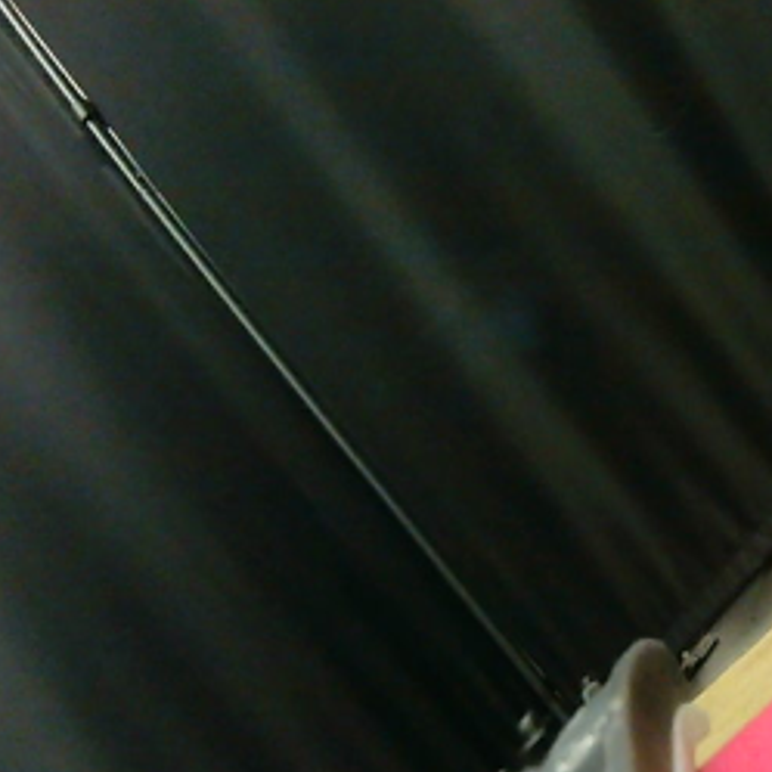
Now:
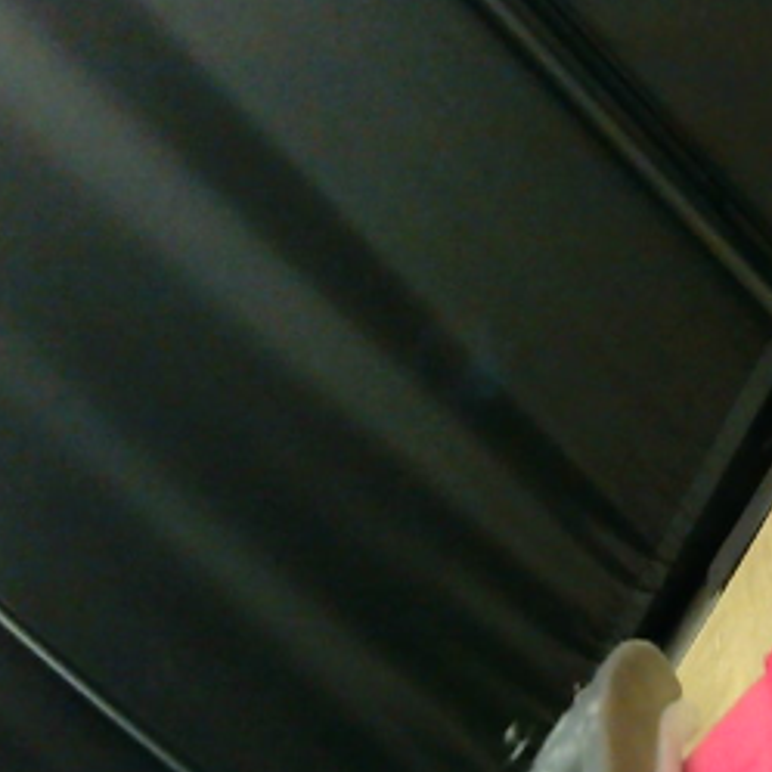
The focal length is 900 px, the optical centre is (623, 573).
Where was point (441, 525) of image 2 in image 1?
[666, 303]
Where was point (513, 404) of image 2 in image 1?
out of view
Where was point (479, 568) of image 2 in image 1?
[694, 360]
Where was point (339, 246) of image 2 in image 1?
out of view
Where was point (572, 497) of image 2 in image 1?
out of view
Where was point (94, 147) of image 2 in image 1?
out of view
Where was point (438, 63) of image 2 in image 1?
out of view
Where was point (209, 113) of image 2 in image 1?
out of view
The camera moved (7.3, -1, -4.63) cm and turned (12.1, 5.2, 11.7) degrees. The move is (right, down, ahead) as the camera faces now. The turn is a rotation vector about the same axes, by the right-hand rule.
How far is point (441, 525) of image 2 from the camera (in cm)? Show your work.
Match in image 1: (666, 303)
Lens distortion: small
With the camera's turn undone = (666, 303) rotated by (-12.1, -5.2, -11.7) degrees = (550, 504)
Parallax in x = 550 − 441 = 109 px
Pixels from centre = 550 − 623 = -73 px
Depth = (focal length × move right − pixels from centre × move ahead) ÷ parallax = (900 × 7.3 − (-73) × (-4.63)) ÷ 109 = (6570 − 337.99) ÷ 109 = 6232.01 ÷ 109 = 57.2 cm
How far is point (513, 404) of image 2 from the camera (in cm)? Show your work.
Match in image 1: out of view, so can't triangulate
Estimated depth ≈ 56.0 cm
